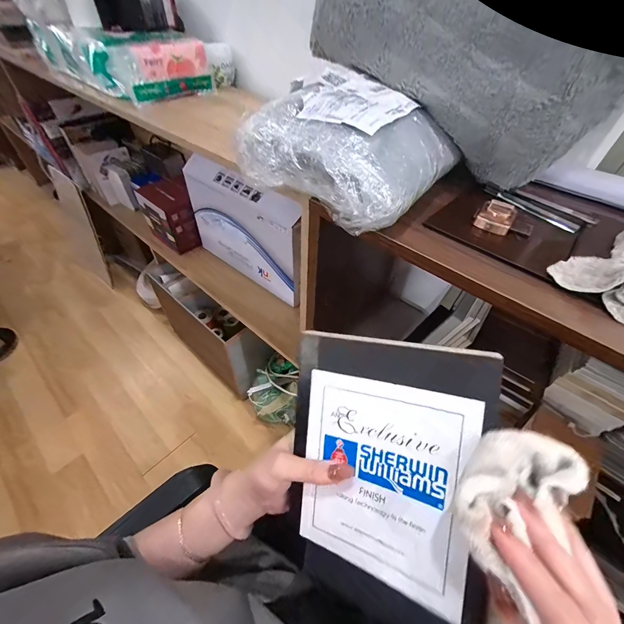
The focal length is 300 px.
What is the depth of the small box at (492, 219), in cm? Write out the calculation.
Endpoints: (477, 211), (513, 223)
Real size ≈ 4.3 cm
Size in the image = √((513 − 477)² + (223 − 211)²) = 38 px
Distance = focal length × real size / size in the image = 300 × 4.3 / 38 = 33.9 cm
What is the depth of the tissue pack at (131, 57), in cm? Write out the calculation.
Endpoints: (42, 57), (211, 71)
Real size ≈ 39.4 cm
Size in the image = √((211 − 42)² + (71 − 57)²) = 170 px
Distance = focal length × real size / size in the image = 300 × 39.4 / 170 = 69.5 cm
